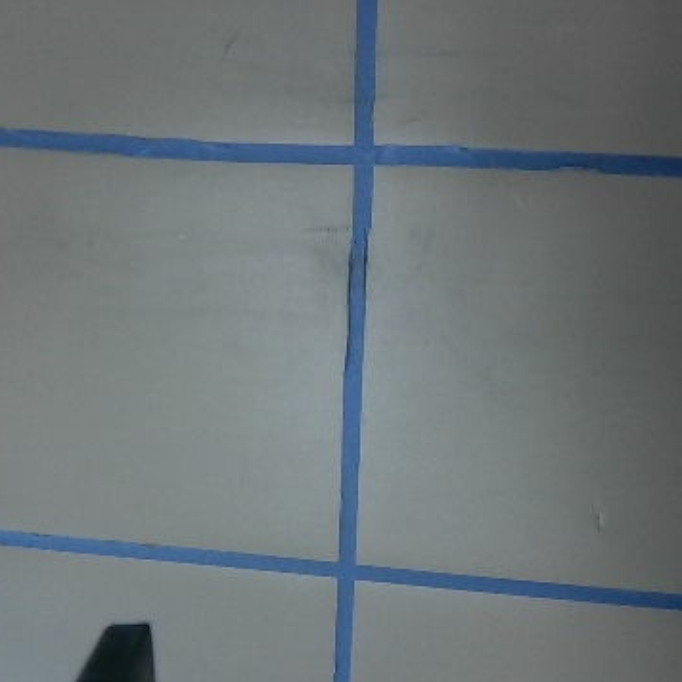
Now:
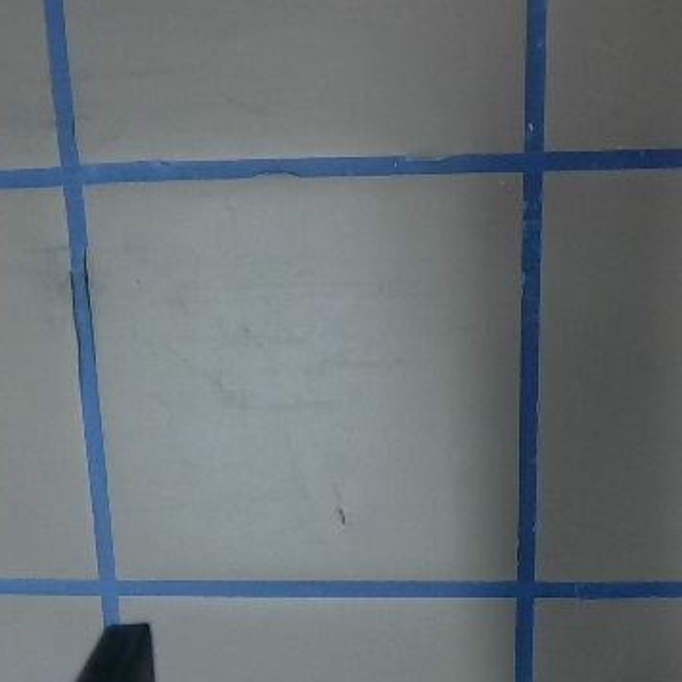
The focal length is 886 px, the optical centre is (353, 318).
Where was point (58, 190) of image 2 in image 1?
[348, 169]
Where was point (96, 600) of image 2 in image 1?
[332, 582]
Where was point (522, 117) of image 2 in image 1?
out of view
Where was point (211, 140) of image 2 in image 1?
[516, 128]
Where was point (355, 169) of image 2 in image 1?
[664, 169]
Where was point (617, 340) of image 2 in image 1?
out of view
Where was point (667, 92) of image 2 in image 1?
out of view
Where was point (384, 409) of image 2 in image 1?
[658, 417]
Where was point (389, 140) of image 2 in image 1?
out of view
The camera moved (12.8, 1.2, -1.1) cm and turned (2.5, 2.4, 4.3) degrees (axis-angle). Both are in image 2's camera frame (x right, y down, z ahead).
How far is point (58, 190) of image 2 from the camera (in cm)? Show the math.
Match in image 1: (348, 169)
Lens distortion: small
Without the rotation = (348, 169) rotated by (-2.5, -2.4, -4.3) degrees = (301, 210)
Parallax in x = 301 - 58 = 243 px
Pixels from centre = 301 - 353 = -52 px
Depth = (focal length · move right - pixels from centre · move ahead) / parallax = (886 · 12.8 - (-52) · (-1.1)) / 243 = (11340.8 - 57.2) / 243 = 11283.6 / 243 = 46.4 cm
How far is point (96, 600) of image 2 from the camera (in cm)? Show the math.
Match in image 1: (332, 582)
Lens distortion: small
Without the rotation = (332, 582) rotated by (-2.5, -2.4, -4.3) degrees = (316, 627)
Parallax in x = 316 - 96 = 220 px
Pixels from centre = 316 - 353 = -37 px
Depth = (focal length · move right - pixels from centre · move ahead) / parallax = (886 · 12.8 - (-37) · (-1.1)) / 220 = (11340.8 - 40.7) / 220 = 11300.1 / 220 = 51.4 cm
